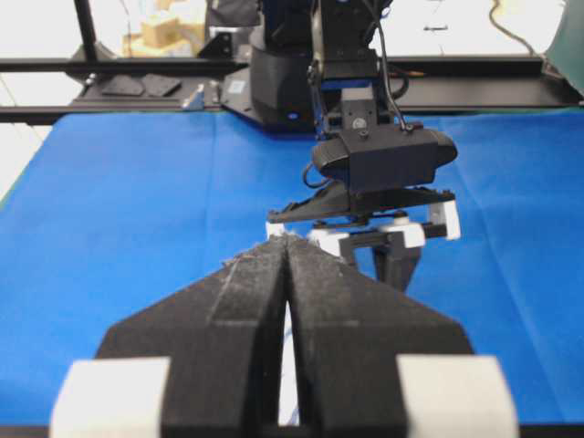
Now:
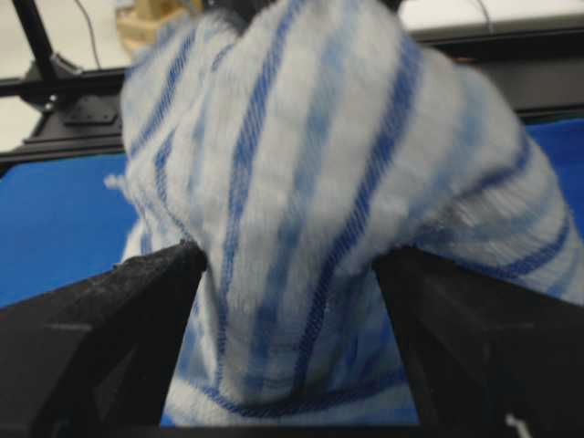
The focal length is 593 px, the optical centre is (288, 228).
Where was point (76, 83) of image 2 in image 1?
[112, 66]
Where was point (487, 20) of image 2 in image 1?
[439, 49]
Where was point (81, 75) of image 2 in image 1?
[117, 60]
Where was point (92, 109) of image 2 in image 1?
[125, 84]
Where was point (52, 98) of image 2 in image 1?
[92, 75]
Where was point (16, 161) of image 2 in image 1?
[69, 111]
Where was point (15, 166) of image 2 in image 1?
[67, 115]
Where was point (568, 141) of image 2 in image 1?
[482, 128]
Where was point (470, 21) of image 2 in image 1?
[426, 50]
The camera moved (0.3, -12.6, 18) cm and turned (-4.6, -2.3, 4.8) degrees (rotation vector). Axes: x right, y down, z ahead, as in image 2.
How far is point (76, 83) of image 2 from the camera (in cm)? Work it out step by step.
In image 1: (112, 66)
Lens distortion: small
With the camera's turn undone = (112, 66) rotated by (4.6, 2.3, -4.8) degrees = (119, 31)
Shift in y = 31 - 83 = -52 px
Pixels from centre = 31 - 228 = -197 px
Depth = (focal length · move down - pixels from centre · move ahead) / shift = (593 · (-12.6) - (-197) · 18) / (-52) = (-7471.8 - (-3546)) / (-52) = -3925.8 / (-52) = 75.5 cm
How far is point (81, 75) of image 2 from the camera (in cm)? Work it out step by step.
In image 1: (117, 60)
Lens distortion: small
With the camera's turn undone = (117, 60) rotated by (4.6, 2.3, -4.8) degrees = (123, 24)
Shift in y = 24 - 75 = -51 px
Pixels from centre = 24 - 228 = -204 px
Depth = (focal length · move down - pixels from centre · move ahead) / shift = (593 · (-12.6) - (-204) · 18) / (-51) = (-7471.8 - (-3672)) / (-51) = -3799.8 / (-51) = 74.5 cm
